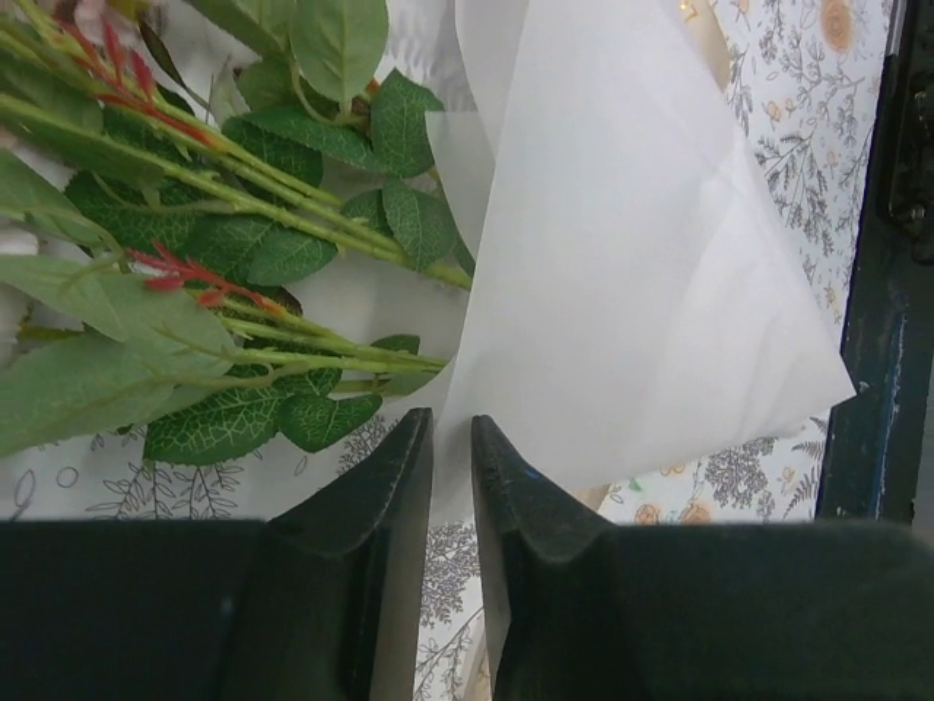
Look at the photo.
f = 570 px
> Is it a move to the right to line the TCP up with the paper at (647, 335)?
Yes.
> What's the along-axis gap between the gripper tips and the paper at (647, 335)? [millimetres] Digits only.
59
